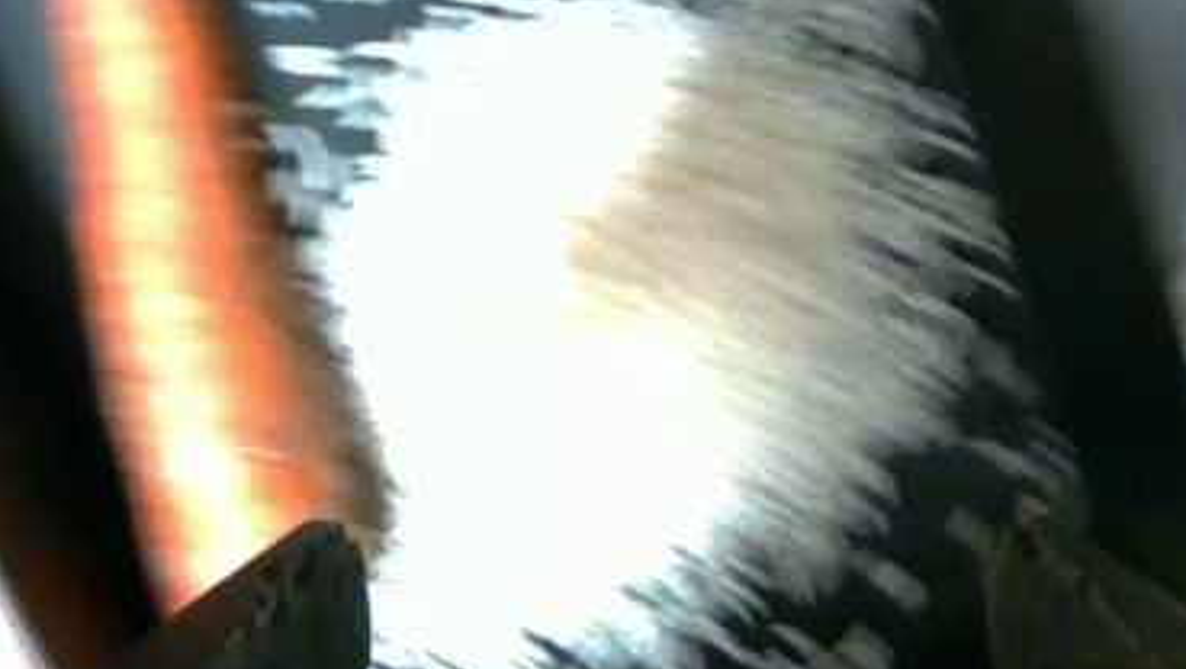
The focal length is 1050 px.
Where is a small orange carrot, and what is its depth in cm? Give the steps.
Pixel: (216, 374)
Edge pixels: (74, 237), (259, 184)
Apparent size = √((259 − 74)² + (237 − 184)²) = 192 px
Real size ≈ 3.0 cm
Depth = focal length × real size ÷ apparent size = 1050 × 3.0 ÷ 192 = 16.4 cm
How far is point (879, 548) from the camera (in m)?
0.219
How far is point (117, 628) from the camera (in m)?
0.169
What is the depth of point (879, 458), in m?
0.217
